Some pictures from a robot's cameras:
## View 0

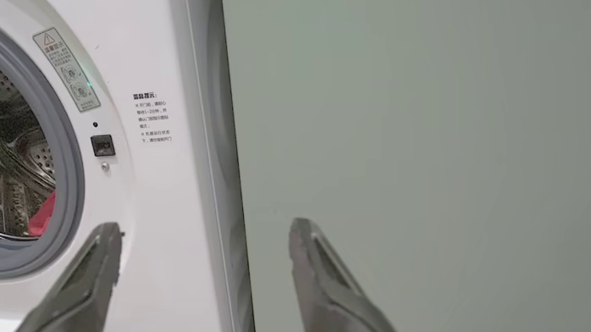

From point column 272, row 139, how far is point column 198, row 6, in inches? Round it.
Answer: 5 inches.
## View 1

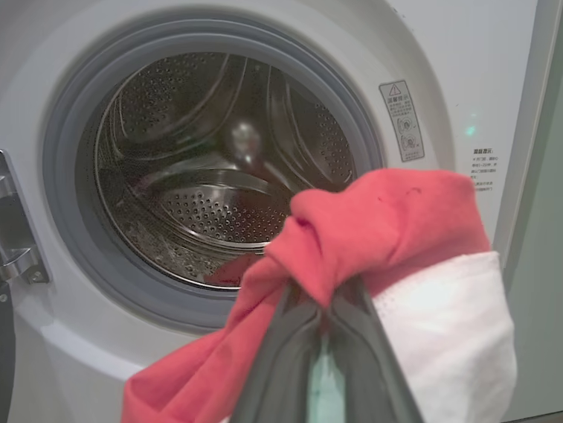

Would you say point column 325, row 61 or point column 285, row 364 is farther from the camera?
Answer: Point column 325, row 61.
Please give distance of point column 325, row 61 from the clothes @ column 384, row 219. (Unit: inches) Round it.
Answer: 11 inches.
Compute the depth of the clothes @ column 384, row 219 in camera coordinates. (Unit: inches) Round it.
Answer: 4 inches.
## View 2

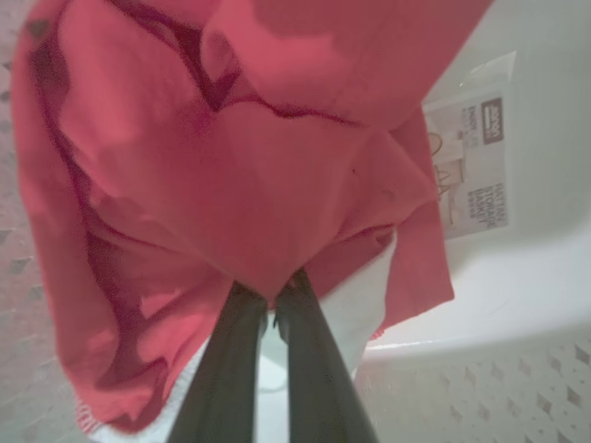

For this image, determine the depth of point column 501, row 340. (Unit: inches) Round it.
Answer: 6 inches.
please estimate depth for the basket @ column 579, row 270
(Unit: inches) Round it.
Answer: 5 inches.
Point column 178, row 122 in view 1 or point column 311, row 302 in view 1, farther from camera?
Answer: Point column 178, row 122 in view 1.
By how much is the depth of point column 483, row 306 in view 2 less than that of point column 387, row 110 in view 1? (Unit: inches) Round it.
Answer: 7 inches.
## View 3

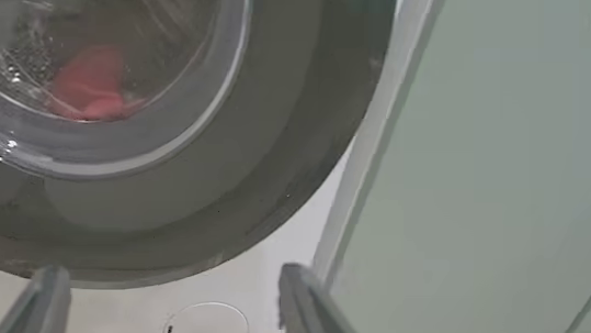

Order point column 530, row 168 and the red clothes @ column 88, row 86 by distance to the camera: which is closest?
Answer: The red clothes @ column 88, row 86.
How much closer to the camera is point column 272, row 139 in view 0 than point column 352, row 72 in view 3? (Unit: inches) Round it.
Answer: 3 inches.
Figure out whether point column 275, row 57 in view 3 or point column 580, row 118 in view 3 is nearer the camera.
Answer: Point column 275, row 57 in view 3.
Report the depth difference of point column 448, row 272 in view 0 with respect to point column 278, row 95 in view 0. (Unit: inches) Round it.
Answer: 3 inches.
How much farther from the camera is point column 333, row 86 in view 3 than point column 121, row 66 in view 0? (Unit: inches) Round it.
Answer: 5 inches.
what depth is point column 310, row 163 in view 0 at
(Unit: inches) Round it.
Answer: 15 inches.
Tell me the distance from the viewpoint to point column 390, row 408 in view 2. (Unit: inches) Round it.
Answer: 7 inches.
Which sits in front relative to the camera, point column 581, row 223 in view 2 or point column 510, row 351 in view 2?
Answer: Point column 581, row 223 in view 2.
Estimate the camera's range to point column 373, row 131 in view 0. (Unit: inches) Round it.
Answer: 15 inches.
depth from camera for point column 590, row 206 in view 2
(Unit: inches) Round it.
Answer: 5 inches.
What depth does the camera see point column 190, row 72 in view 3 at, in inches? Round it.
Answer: 20 inches.
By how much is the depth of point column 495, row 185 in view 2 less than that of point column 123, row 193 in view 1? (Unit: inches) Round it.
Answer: 11 inches.
